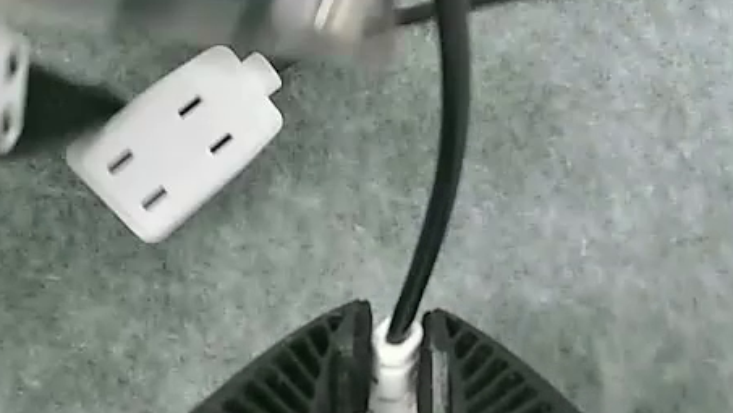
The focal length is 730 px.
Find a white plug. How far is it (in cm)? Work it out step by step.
Location: (183, 138)
Edge pixels: (106, 202), (267, 62)
Span in pixels = sqrt((267 - 106)^2 + (202 - 62)^2) = 213 px
True span ≈ 5.5 cm
Distance from the camera = focal length * true span / span in pixels = 730 * 5.5 / 213 = 18.8 cm
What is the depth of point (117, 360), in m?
0.20
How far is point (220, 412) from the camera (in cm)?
9.6
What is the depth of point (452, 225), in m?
0.22
